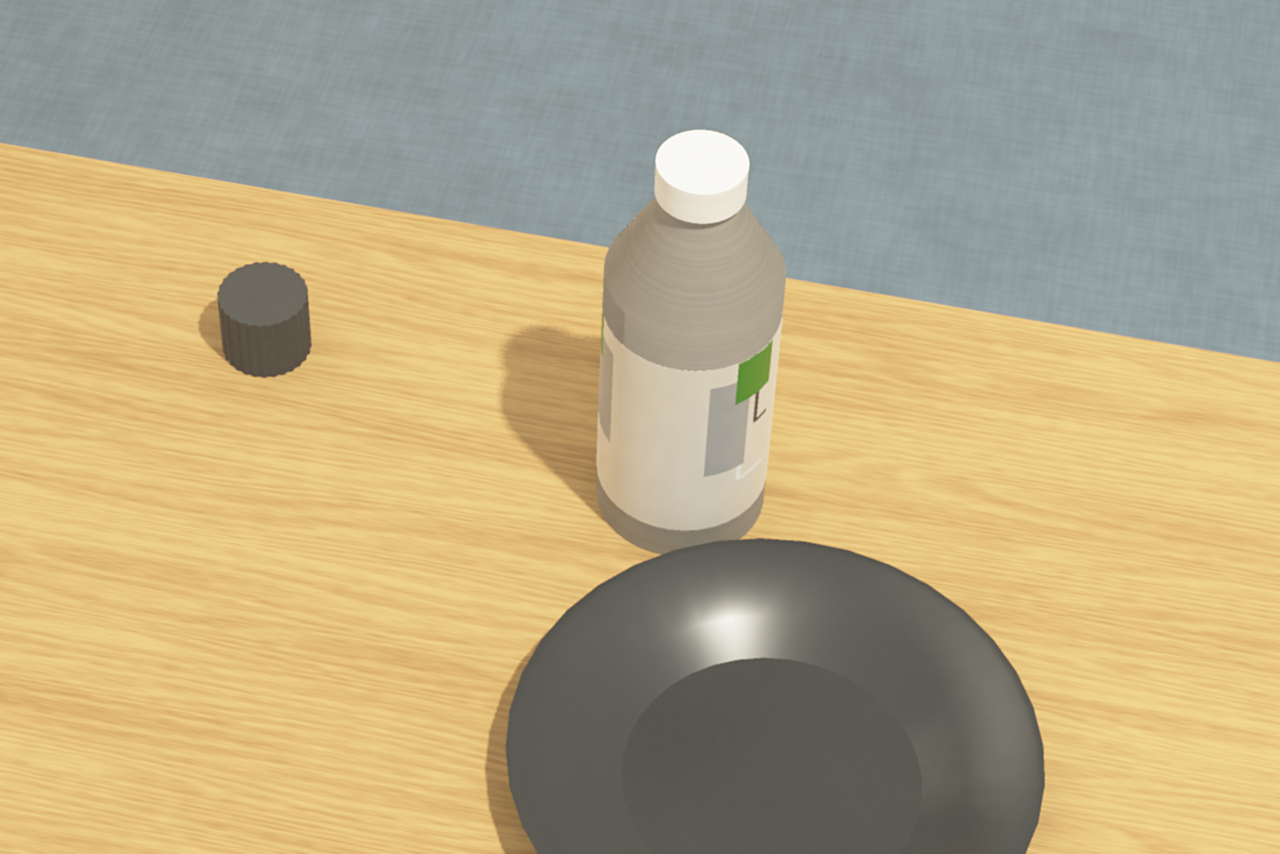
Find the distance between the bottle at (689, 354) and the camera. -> 0.969 meters.
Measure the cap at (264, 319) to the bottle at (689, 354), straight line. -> 0.191 meters.
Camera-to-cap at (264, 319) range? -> 1.080 meters.
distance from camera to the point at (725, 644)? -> 1.015 meters.
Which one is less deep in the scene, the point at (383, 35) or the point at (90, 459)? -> The point at (90, 459).
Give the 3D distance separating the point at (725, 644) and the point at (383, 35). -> 1.551 meters.
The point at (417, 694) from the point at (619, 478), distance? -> 0.104 meters.
